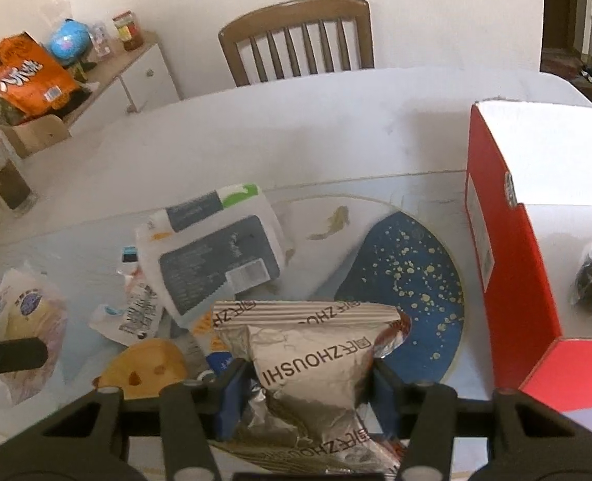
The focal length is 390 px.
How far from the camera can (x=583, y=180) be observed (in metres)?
0.29

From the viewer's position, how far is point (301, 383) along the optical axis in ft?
0.40

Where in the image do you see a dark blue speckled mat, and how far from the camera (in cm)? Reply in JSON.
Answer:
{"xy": [417, 285], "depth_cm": 29.5}

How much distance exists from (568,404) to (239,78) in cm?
116.9

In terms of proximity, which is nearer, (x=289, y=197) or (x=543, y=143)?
(x=543, y=143)

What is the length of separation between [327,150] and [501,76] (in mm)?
338

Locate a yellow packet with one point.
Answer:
[206, 329]

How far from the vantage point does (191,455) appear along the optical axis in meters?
0.06

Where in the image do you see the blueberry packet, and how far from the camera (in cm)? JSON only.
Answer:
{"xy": [30, 332], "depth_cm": 18.1}

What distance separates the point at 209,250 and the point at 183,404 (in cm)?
22.9

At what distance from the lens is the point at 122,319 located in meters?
0.32

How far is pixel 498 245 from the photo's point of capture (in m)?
0.23

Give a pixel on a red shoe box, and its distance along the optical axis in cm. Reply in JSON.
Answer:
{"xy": [510, 254], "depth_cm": 20.3}

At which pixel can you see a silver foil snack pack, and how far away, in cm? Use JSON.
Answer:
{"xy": [313, 363], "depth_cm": 12.5}

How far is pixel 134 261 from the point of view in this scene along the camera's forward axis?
362 millimetres

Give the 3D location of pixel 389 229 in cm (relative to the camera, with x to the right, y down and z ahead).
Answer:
(8.4, -1.1, 34.3)

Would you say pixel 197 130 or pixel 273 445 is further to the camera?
pixel 197 130

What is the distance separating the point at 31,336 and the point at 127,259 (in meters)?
0.19

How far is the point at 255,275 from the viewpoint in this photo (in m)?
0.30

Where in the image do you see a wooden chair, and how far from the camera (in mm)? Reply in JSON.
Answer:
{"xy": [299, 16], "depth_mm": 1024}

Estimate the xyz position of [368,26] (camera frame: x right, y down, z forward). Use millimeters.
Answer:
(211, -654, 1030)

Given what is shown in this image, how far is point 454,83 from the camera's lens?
516 mm

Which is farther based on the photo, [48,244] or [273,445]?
[48,244]
